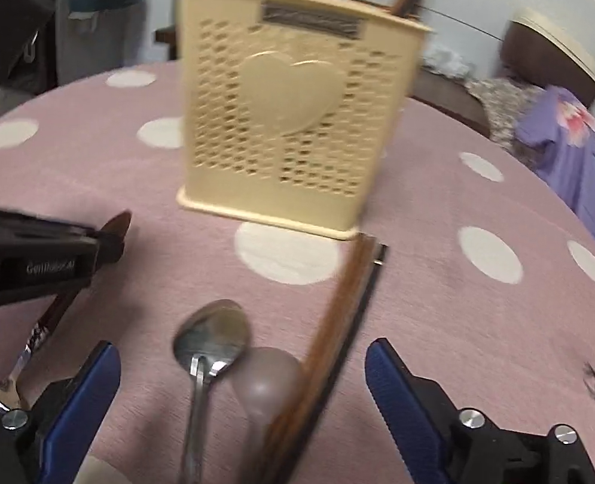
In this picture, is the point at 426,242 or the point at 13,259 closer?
the point at 13,259

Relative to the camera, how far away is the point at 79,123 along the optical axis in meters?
0.327

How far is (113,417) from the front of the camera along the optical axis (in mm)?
136

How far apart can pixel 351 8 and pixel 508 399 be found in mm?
239

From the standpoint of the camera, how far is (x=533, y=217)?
0.378 meters

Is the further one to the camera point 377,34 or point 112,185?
point 112,185

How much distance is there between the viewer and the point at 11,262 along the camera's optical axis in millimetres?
81

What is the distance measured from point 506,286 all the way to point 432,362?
0.122m

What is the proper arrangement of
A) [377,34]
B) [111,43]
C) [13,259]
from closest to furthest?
1. [13,259]
2. [377,34]
3. [111,43]

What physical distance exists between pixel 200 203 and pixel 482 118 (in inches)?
26.34

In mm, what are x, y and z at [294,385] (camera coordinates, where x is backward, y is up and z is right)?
(-167, -68, 0)

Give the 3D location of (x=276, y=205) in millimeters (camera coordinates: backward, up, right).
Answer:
(-252, 25, -14)

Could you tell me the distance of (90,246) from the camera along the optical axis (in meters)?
0.112

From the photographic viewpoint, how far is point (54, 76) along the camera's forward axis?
0.688 metres

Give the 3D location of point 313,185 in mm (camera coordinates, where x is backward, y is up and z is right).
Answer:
(-241, 37, 11)

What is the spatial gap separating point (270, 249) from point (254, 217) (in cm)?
3.0

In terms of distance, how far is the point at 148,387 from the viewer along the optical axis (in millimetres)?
152

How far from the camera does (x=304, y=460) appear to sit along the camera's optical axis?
14.3 cm

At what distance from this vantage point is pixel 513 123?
2.102 ft

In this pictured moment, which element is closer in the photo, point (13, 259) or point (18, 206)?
point (13, 259)

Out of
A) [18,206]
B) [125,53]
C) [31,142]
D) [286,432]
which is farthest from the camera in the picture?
[125,53]

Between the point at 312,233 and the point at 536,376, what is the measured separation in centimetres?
19.4

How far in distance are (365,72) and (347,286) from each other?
125mm
